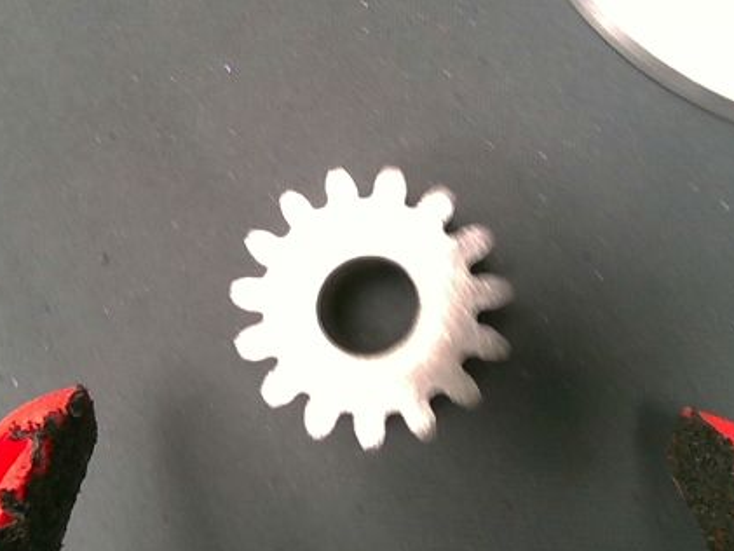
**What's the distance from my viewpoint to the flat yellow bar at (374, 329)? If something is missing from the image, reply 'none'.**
none

**Along the viewing direction, how far away is point (185, 482)?**
Its depth is about 125 millimeters.

**What is the depth value of the bright silver planetary gear at (370, 306)? If something is missing from the image, reply 'none'.**
I'd say 123 millimeters.

